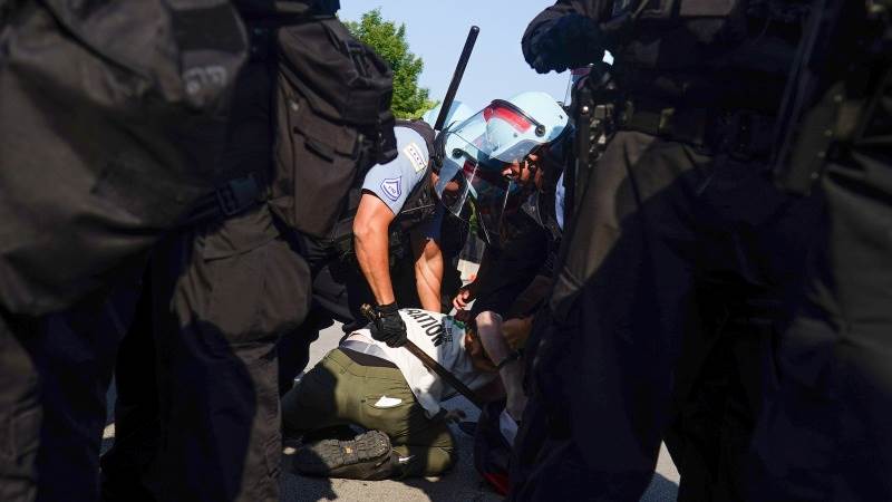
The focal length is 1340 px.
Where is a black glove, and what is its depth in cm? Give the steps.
Position in the image: (566, 45)
Opposite edges: (530, 61), (600, 31)
Size in pixels = √((600 − 530)² + (61 − 31)²) = 76 px
Real size ≈ 14.2 cm
Depth = focal length × real size ÷ size in pixels = 1340 × 14.2 ÷ 76 = 250.4 cm
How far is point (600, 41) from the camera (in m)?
2.449
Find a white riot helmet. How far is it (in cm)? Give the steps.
Position in the image: (494, 153)
Opposite edges: (452, 211), (543, 93)
Size in pixels = √((543 − 452)² + (211 − 93)²) = 149 px
Real size ≈ 38.8 cm
Depth = focal length × real size ÷ size in pixels = 1340 × 38.8 ÷ 149 = 348.9 cm
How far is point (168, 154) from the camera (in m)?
1.817
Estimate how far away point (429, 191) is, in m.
3.529
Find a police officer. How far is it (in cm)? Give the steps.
Position in the image: (379, 247)
Opposite edges: (283, 392), (462, 104)
Size in pixels = √((462 − 283)² + (392 − 104)²) = 339 px
Real size ≈ 87.4 cm
Depth = focal length × real size ÷ size in pixels = 1340 × 87.4 ÷ 339 = 345.5 cm
